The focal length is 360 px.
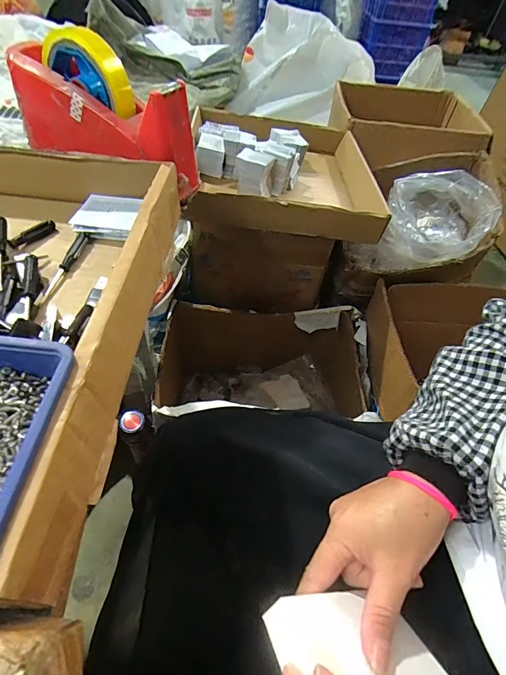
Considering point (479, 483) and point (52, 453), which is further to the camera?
point (479, 483)

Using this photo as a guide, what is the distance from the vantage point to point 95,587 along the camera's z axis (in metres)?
0.779

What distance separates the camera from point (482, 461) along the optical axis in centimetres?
23.7

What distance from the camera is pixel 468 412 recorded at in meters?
0.269

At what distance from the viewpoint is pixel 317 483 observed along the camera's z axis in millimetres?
369

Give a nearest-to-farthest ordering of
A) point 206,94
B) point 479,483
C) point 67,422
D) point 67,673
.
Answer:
point 67,673, point 67,422, point 479,483, point 206,94

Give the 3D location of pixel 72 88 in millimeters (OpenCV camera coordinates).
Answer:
(-174, -239, 348)

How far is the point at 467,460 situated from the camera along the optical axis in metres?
0.240

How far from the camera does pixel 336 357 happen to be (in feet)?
2.885

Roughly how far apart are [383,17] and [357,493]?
8.651ft

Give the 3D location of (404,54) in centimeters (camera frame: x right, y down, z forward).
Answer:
(86.6, -161.6, 207.6)

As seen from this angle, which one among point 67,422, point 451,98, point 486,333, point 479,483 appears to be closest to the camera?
point 67,422

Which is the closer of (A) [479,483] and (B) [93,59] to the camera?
(A) [479,483]

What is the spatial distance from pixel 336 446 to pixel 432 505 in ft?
0.552

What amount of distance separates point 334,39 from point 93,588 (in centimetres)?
163.5

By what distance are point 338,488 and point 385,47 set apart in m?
2.674

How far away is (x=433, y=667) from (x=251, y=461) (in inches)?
8.76

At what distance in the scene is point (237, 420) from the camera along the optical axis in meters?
0.479

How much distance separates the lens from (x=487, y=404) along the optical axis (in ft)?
0.892

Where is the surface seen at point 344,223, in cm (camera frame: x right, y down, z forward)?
(15.4, -19.1, 61.0)

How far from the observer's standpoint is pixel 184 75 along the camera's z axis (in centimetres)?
115.5

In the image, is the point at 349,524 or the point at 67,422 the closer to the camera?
the point at 67,422

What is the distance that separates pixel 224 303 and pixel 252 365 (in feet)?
0.648
